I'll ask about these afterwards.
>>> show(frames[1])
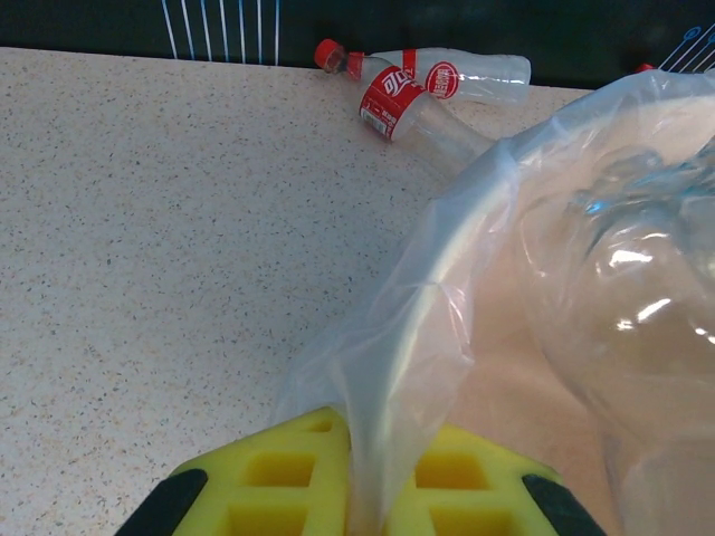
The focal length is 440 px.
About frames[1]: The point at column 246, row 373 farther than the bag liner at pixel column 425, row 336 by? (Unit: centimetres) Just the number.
28.1
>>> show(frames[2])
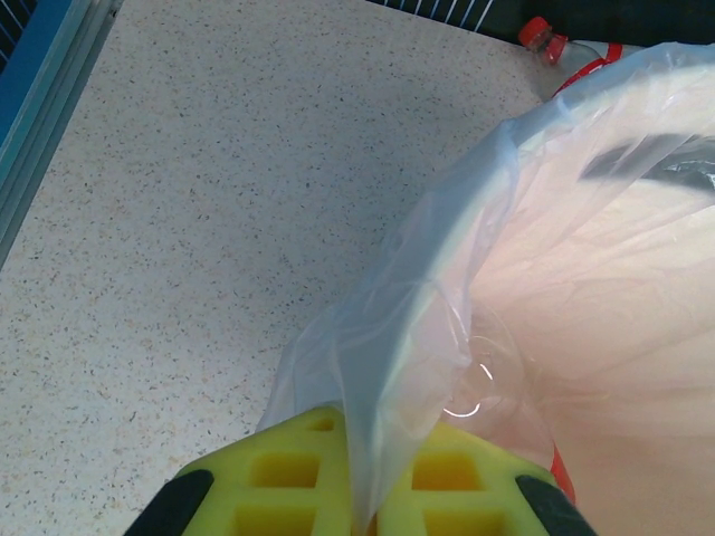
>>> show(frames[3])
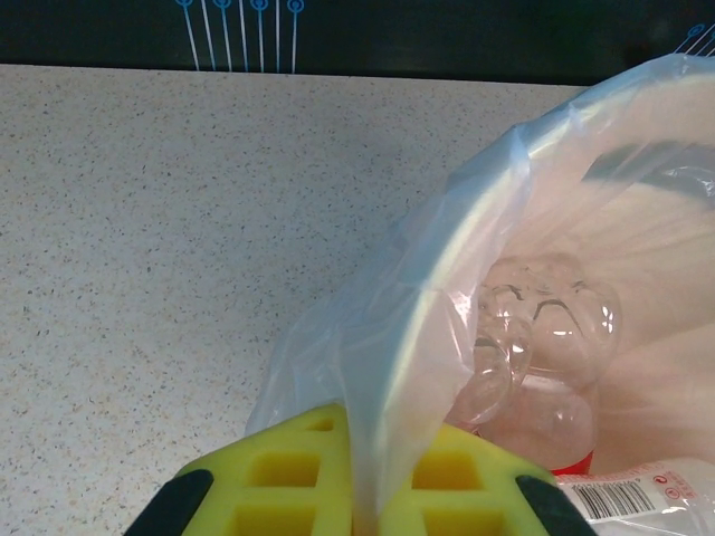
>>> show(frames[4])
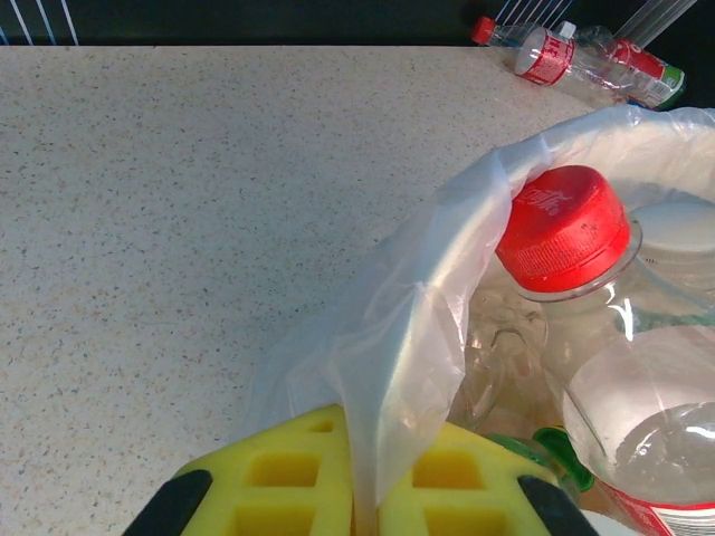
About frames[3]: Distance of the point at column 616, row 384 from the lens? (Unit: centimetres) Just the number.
24.3
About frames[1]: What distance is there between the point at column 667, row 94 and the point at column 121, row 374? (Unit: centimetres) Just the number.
37.4
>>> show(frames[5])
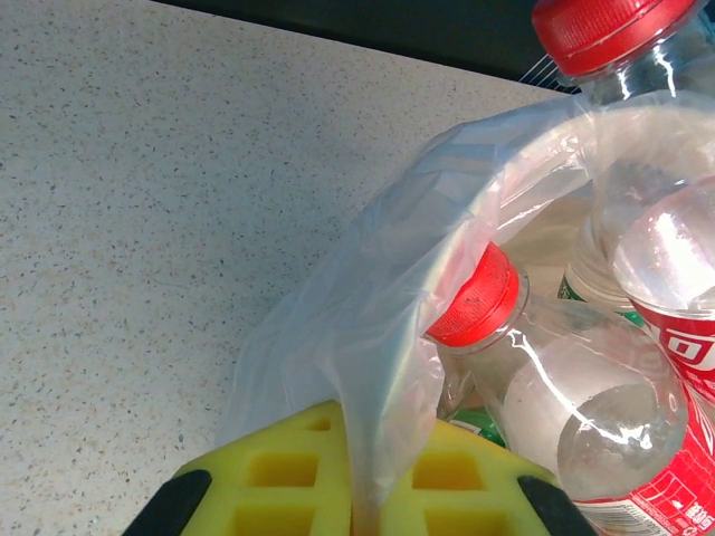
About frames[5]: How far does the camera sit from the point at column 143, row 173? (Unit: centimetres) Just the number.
36.6
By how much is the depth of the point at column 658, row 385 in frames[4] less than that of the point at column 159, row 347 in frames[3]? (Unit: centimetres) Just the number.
26.7
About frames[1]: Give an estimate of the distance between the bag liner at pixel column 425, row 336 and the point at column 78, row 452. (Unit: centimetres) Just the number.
34.3
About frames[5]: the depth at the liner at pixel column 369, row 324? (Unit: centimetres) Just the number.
8.4
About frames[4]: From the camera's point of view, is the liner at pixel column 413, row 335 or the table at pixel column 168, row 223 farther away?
table
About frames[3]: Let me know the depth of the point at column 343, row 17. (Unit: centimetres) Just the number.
46.5
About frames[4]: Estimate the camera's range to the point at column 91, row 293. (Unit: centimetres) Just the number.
33.9
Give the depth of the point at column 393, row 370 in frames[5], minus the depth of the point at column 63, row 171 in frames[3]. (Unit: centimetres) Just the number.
-35.3
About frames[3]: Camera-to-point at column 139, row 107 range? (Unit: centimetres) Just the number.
46.8
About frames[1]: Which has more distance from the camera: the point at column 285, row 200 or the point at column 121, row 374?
point at column 285, row 200
